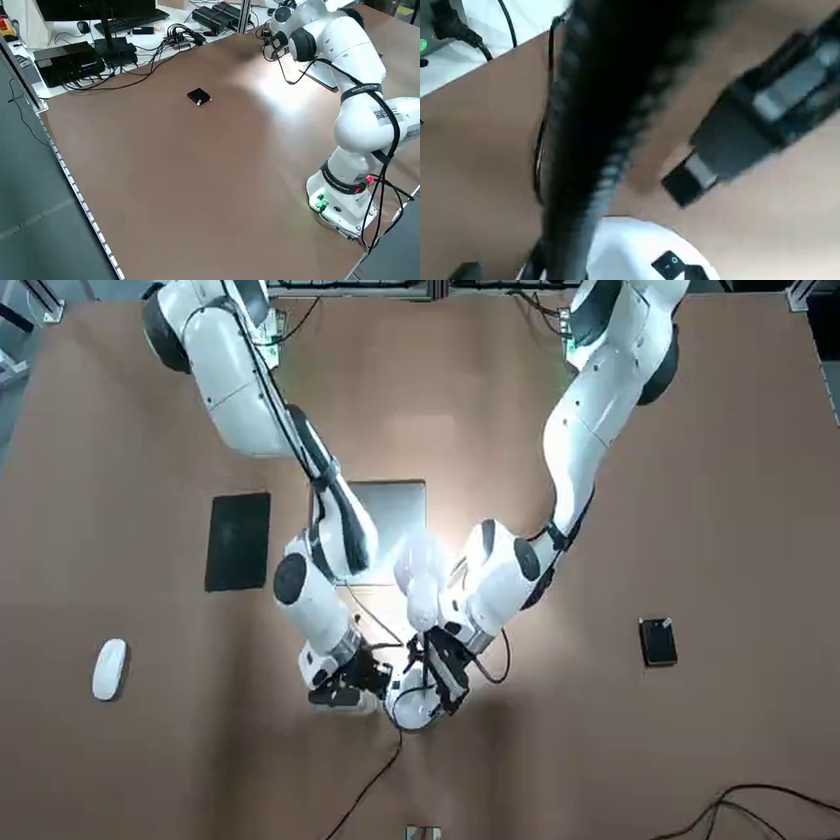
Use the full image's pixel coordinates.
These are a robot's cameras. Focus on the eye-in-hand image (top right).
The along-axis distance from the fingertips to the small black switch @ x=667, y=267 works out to 63 millimetres.
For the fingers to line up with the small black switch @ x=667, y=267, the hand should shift 49 millimetres to the right.
